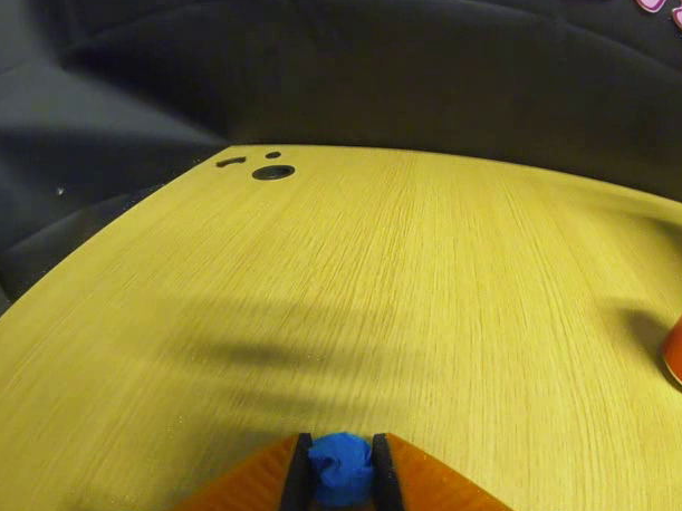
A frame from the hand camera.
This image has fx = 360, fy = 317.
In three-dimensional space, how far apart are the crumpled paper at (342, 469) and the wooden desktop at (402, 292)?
5.6 inches.
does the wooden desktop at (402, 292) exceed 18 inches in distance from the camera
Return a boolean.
False
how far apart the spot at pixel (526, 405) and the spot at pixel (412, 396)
2.4 inches.
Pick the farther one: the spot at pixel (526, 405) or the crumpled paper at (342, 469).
The spot at pixel (526, 405).
